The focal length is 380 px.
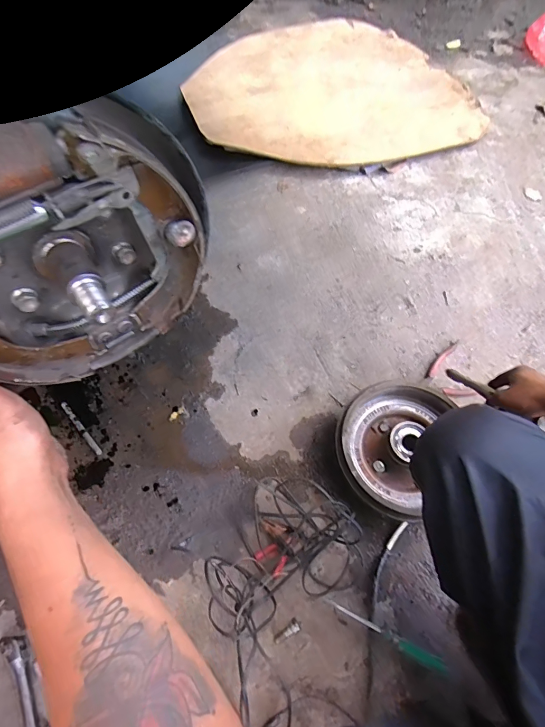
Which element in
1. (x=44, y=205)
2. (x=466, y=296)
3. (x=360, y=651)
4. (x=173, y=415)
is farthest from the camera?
(x=466, y=296)

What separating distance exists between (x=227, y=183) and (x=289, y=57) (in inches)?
27.91

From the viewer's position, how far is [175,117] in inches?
48.56

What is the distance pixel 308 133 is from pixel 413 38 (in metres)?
0.79

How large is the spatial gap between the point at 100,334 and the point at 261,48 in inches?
63.00

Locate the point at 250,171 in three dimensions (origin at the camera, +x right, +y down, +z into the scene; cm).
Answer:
(-6.6, -56.5, 112.3)

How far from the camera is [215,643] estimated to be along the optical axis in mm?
568

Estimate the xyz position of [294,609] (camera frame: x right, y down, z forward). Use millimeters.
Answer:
(33, 372, 575)

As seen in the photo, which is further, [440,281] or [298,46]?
[298,46]

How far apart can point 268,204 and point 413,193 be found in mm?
403

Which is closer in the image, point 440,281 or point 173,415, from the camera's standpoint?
point 173,415

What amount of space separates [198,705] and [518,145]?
1.43 metres

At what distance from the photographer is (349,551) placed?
0.61 metres

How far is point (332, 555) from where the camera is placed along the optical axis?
0.61 meters

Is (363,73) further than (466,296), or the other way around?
(363,73)

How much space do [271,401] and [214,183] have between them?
0.70m

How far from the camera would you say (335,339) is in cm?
82.5

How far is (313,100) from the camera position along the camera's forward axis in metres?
1.29

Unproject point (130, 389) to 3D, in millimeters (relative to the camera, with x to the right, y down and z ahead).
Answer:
(-295, 53, 792)

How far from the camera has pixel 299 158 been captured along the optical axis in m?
1.08

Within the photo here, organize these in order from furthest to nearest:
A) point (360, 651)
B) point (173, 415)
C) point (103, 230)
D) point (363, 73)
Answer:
point (363, 73) → point (173, 415) → point (360, 651) → point (103, 230)

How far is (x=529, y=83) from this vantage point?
1.28 m

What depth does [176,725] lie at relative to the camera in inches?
7.86
